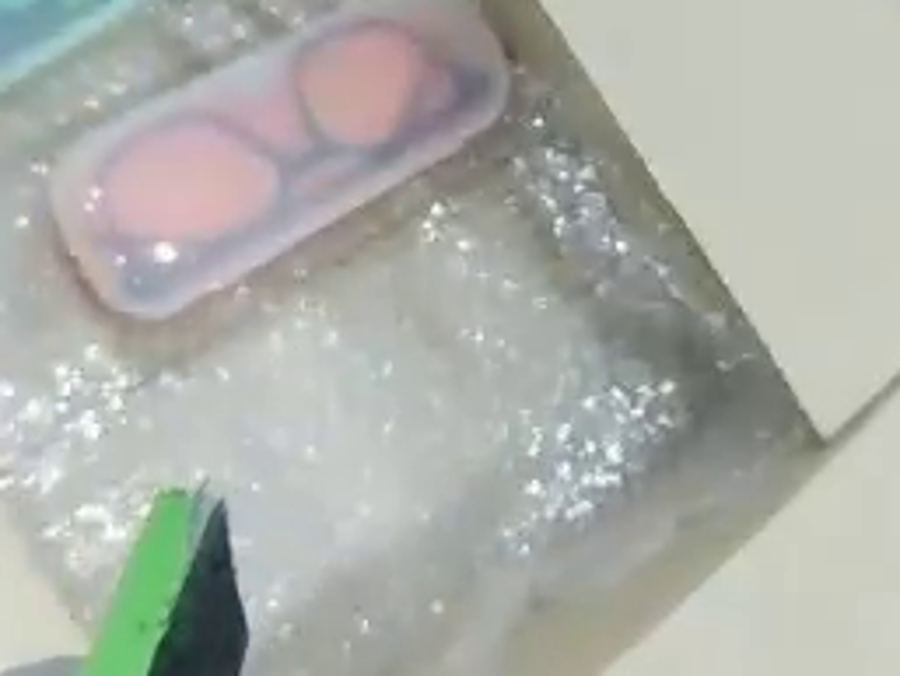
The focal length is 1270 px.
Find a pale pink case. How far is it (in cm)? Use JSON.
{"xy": [281, 148], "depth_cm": 42.3}
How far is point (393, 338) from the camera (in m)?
0.429
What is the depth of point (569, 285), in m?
0.432
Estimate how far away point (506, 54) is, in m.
0.453
